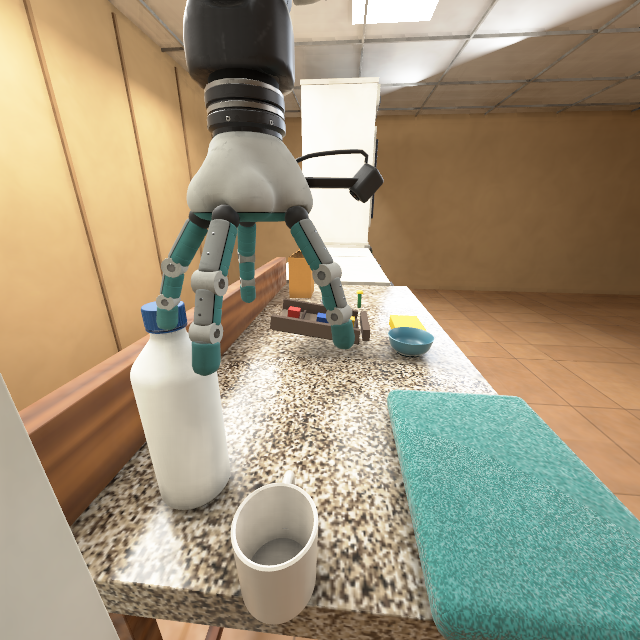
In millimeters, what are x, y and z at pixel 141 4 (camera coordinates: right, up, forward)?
(-1276, 2256, 2012)

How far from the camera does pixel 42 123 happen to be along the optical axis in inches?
63.47

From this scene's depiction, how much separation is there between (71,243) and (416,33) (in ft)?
10.213

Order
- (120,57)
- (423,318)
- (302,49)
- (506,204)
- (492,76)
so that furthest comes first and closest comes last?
(506,204), (492,76), (302,49), (120,57), (423,318)

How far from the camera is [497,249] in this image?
15.716 feet

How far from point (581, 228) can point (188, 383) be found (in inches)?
248.54

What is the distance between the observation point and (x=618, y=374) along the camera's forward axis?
7.849 feet

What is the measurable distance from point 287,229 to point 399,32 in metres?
3.022

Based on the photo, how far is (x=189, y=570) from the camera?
297mm

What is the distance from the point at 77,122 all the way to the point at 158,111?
39.27 inches

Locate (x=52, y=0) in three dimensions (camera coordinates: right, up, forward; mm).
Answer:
(-1560, 1863, 1641)

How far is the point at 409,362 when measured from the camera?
0.722 meters

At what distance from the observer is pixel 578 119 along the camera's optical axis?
13.401ft

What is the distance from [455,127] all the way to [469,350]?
3.565 metres

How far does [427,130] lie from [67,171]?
454.1cm

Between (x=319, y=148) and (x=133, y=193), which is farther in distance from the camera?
(x=319, y=148)

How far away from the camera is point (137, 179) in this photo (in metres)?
2.356

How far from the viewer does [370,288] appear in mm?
1450

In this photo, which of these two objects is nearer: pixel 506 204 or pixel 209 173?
pixel 209 173

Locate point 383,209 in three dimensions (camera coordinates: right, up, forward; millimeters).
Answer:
(1068, 1858, 4731)

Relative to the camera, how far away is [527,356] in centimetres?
268.9

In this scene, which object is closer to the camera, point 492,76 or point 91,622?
point 91,622

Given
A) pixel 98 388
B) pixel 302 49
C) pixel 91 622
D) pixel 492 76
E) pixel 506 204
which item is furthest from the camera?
pixel 506 204
